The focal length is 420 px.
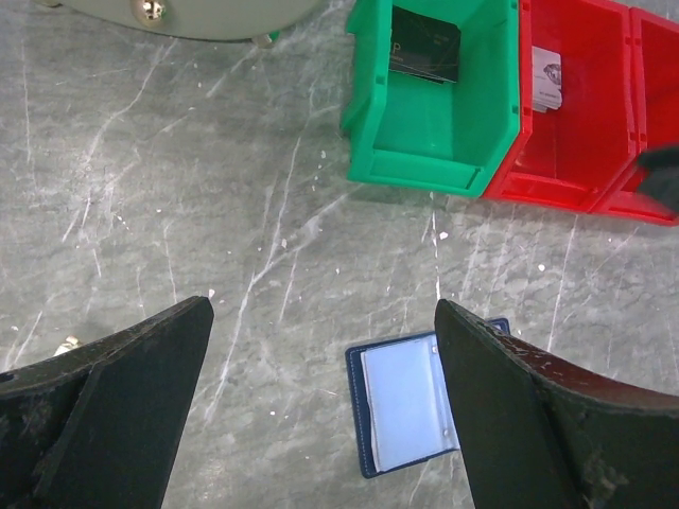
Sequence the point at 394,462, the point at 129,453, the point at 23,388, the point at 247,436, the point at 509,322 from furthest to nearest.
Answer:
the point at 509,322, the point at 394,462, the point at 247,436, the point at 129,453, the point at 23,388

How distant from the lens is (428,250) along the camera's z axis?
36.9 cm

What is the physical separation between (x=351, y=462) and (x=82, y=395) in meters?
0.290

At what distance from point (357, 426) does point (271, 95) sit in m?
0.278

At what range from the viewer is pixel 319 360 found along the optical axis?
12.99 inches

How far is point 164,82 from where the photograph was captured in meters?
0.316

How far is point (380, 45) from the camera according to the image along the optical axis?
28.7cm

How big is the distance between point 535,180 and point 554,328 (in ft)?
0.490

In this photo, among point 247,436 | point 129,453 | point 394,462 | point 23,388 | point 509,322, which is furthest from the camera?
point 509,322

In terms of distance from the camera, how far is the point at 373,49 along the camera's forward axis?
0.296 m

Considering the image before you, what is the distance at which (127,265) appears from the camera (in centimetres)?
29.5

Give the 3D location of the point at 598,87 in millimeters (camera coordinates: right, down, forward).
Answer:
(242, -158, 382)

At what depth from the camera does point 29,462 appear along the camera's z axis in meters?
0.068

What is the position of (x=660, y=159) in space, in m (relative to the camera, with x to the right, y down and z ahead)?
(0.207, -0.063, 0.264)

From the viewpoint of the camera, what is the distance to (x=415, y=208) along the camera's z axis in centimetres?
37.0

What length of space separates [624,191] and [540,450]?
1.275ft

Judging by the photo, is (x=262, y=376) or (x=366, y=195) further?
(x=366, y=195)

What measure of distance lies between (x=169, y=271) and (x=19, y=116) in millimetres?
147

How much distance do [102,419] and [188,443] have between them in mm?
238

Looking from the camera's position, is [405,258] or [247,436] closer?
[247,436]

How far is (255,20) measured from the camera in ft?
0.933

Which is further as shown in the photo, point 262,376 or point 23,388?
point 262,376

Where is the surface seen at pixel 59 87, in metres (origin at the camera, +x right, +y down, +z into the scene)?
(-0.199, -0.122, 0.294)
